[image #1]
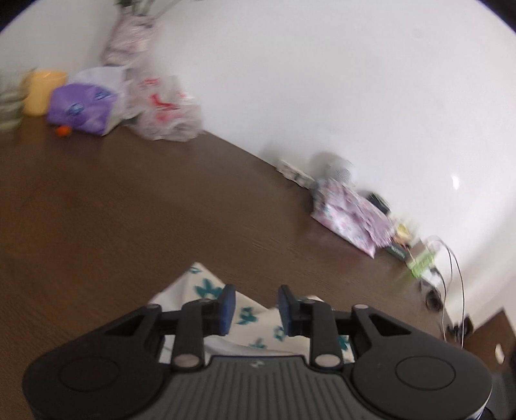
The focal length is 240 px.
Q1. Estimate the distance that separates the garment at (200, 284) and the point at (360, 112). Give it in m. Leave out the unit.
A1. 0.610

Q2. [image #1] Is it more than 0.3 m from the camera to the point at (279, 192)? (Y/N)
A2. Y

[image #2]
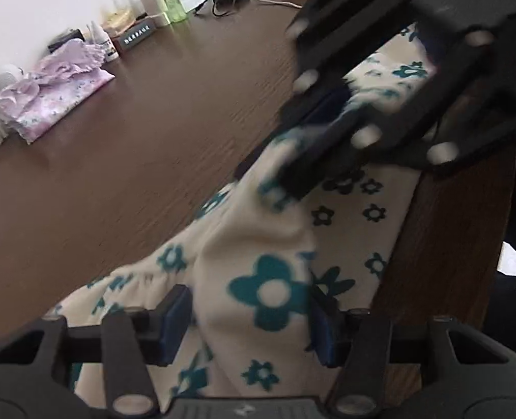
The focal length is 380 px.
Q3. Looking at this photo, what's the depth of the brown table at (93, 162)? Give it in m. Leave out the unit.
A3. 0.386

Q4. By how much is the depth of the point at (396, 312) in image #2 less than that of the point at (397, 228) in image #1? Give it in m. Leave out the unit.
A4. 0.499

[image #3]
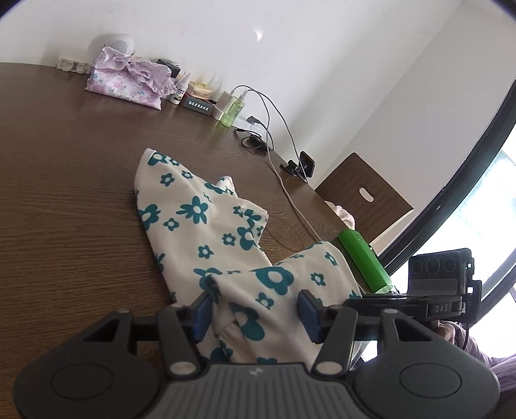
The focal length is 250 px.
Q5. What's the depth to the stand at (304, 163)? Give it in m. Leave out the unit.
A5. 0.742

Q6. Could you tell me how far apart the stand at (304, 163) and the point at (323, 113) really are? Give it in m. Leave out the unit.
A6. 0.532

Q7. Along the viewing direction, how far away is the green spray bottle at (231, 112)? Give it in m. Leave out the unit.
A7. 0.716

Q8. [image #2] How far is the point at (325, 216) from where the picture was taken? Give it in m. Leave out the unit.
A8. 0.217

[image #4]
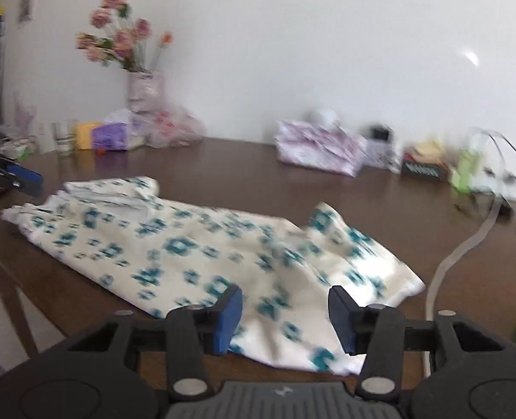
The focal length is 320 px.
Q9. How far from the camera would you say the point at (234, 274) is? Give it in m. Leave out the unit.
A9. 0.322

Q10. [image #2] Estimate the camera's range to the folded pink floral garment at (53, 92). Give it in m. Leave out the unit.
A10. 0.528

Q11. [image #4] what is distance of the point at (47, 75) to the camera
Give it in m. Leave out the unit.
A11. 1.695

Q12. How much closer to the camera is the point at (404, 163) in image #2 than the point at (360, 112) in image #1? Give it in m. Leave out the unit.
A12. 0.449

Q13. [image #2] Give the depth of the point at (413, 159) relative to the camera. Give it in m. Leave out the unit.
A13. 0.114

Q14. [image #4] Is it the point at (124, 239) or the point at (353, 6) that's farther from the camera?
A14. point at (353, 6)

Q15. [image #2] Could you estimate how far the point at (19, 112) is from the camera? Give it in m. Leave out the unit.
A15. 0.487

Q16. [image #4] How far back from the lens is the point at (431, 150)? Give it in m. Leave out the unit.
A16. 0.694

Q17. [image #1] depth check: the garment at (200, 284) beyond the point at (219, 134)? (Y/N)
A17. N

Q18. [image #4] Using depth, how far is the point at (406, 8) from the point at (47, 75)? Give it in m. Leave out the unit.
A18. 2.136

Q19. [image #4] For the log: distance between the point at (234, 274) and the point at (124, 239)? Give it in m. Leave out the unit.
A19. 0.152

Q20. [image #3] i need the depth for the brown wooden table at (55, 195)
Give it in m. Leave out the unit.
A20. 0.172

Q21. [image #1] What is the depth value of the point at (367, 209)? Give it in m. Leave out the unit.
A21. 0.504

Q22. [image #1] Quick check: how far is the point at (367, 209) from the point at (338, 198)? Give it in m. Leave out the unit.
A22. 0.080

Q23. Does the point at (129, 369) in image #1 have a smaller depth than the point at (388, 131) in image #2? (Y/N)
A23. Y

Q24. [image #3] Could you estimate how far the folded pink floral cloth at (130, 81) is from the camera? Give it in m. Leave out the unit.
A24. 0.431

